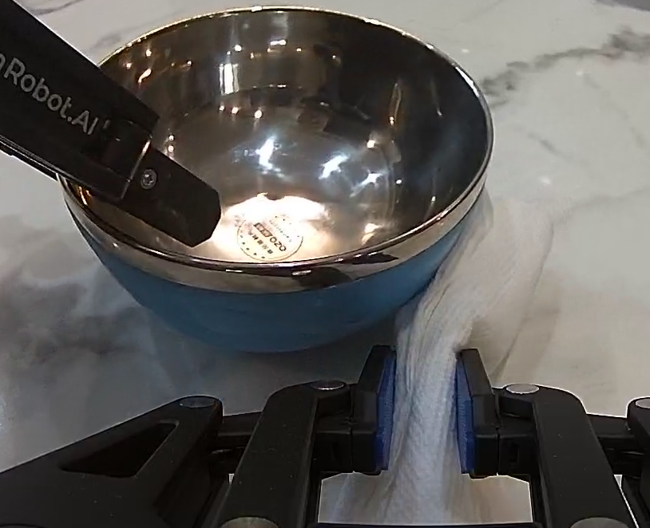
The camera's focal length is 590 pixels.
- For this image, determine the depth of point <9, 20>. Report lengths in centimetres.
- I'd say 10.6 cm.
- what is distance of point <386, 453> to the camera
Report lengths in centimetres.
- Point <386, 453> sits about 10.2 cm away.
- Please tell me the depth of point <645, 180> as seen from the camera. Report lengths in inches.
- Looks like 10.4 in.
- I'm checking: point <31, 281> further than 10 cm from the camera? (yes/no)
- Yes.
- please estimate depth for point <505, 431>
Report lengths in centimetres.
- It's about 9.4 cm away.
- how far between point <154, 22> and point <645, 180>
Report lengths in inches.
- About 12.1 in, straight-line.
